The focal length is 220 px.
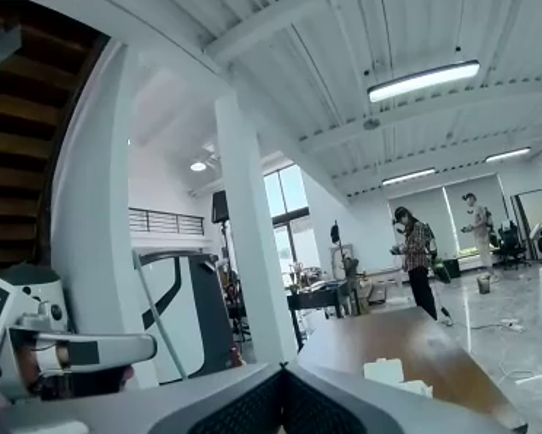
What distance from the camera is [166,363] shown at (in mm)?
1085

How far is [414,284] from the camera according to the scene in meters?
2.366

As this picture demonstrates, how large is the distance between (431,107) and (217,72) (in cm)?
250.2

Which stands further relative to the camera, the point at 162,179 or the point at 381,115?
the point at 162,179

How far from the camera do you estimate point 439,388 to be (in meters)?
0.335

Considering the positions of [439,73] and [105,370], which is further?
[439,73]

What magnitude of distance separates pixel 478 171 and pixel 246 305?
207.15 inches

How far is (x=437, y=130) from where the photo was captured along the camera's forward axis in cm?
309.9

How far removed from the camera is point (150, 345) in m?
0.165

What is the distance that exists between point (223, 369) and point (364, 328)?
3.407 ft

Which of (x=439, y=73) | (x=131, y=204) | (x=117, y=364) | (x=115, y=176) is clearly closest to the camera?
(x=117, y=364)

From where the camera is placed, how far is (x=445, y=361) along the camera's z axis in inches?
16.94

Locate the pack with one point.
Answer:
(386,375)

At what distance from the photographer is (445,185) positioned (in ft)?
13.137

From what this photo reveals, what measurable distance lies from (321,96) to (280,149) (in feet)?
2.717

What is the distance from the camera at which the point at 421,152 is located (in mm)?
3868

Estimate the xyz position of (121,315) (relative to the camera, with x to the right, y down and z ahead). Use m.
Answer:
(-0.642, 0.392, 0.775)

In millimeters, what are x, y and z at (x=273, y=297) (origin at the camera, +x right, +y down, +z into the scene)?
(12, 532, 1383)
